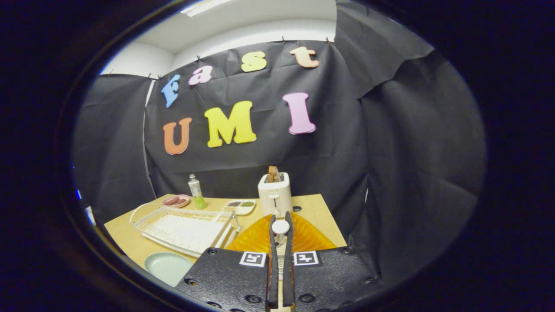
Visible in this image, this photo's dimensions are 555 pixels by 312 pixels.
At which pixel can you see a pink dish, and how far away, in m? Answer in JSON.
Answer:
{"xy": [176, 200], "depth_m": 0.660}

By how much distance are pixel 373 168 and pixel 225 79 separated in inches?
47.54

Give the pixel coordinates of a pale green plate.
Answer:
[167,266]

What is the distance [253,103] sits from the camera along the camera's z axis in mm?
805

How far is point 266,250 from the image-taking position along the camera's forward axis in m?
0.073

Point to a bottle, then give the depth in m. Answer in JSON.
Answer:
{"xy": [196, 190], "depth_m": 0.602}

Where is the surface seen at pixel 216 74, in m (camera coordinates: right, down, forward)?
(-0.494, -0.742, 0.769)

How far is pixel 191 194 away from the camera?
85.2 cm

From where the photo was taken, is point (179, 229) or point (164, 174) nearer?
point (179, 229)

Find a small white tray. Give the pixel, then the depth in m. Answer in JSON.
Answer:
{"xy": [241, 206], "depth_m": 0.619}

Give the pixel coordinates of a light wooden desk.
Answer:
(130,242)

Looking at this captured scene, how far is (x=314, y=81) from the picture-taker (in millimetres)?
753

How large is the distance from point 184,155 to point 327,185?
1.020m

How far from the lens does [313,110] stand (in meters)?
0.789

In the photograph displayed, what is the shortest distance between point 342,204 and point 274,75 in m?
1.116

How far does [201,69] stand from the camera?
75.5 cm

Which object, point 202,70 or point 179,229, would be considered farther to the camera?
point 202,70

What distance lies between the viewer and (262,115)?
0.813 m

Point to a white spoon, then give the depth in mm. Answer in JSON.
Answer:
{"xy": [280, 227], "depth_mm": 104}

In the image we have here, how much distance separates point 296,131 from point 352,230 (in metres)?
0.987

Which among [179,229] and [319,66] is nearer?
[179,229]

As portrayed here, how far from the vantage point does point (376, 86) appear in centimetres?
48.7

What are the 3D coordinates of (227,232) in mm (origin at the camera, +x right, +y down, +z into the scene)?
(-178, 278, 377)
